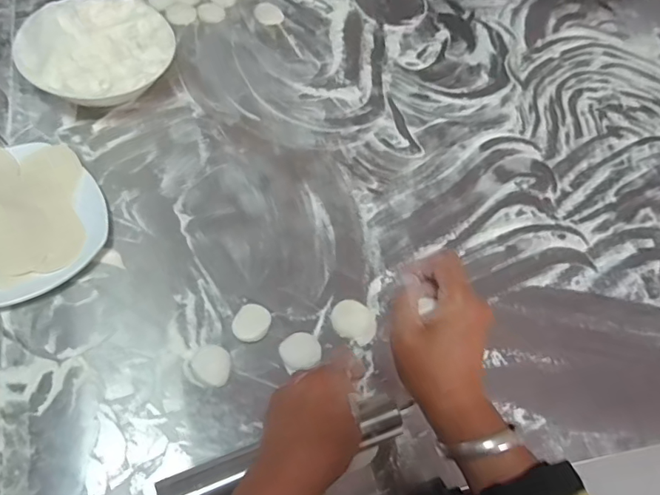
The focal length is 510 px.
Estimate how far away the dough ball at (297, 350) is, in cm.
46.6
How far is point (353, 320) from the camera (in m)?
0.481
